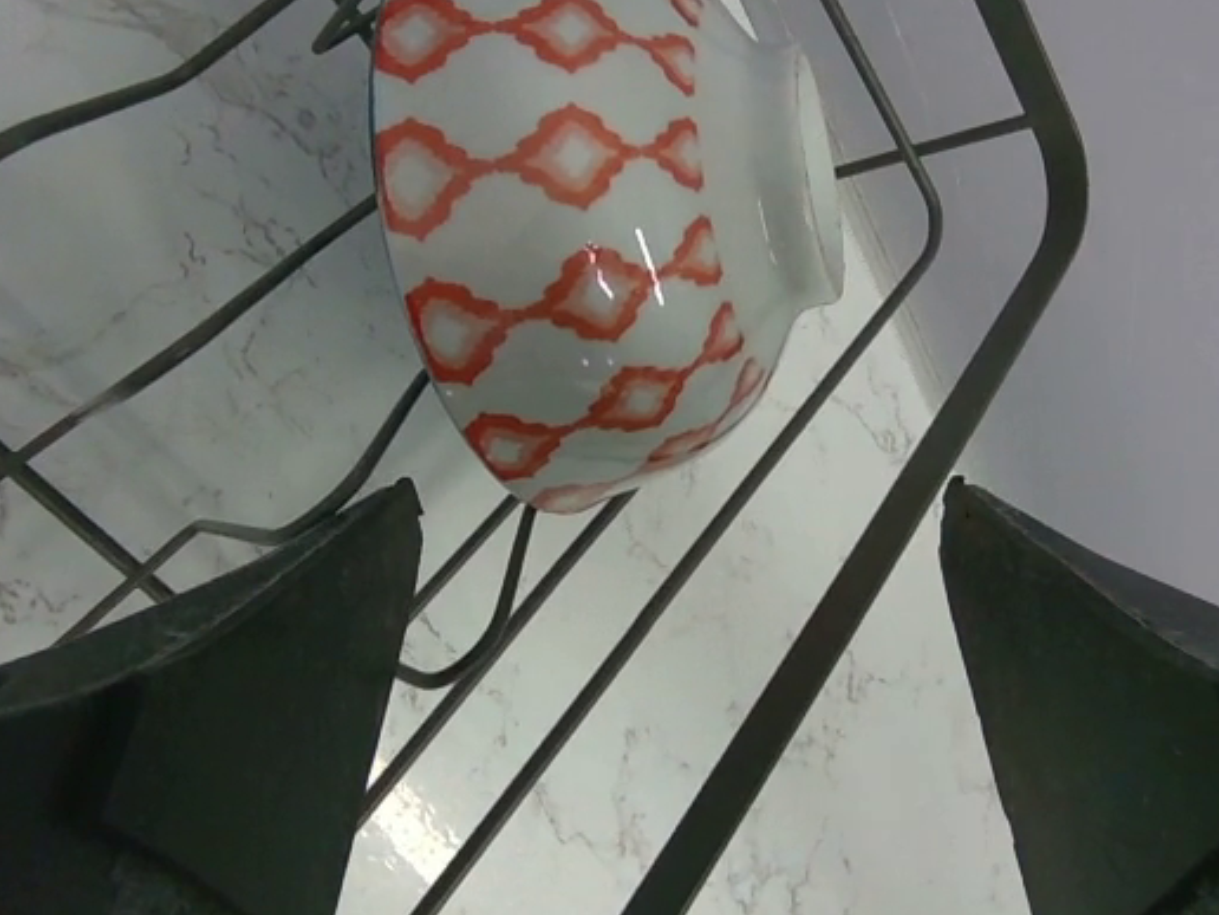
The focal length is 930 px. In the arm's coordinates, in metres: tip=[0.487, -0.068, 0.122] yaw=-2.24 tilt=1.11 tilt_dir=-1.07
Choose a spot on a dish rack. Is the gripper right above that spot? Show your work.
Dish rack: pixel (662, 897)
Spot straight below the gripper: (420, 499)
Error right in the image ≈ 0.000 m
Error up in the image ≈ -0.061 m
Image right, in the arm's axes = (cos(yaw), sin(yaw)) = (cos(-2.24), sin(-2.24)) = (-0.620, -0.784)
Image up, in the arm's axes = (-sin(yaw), cos(yaw)) = (0.784, -0.620)
Move = error right * image right + error up * image up = 0.000 * (-0.620, -0.784) + (-0.061) * (0.784, -0.620) = (-0.048, 0.038) m
Target = tip + move = (0.487, -0.068) + (-0.048, 0.038) = (0.439, -0.030) m
Length of the move = sqrt((-0.048)^2 + 0.038^2) = 0.061 m
Lined up (within 0.02 m)? 0.061 >= 0.02, so no
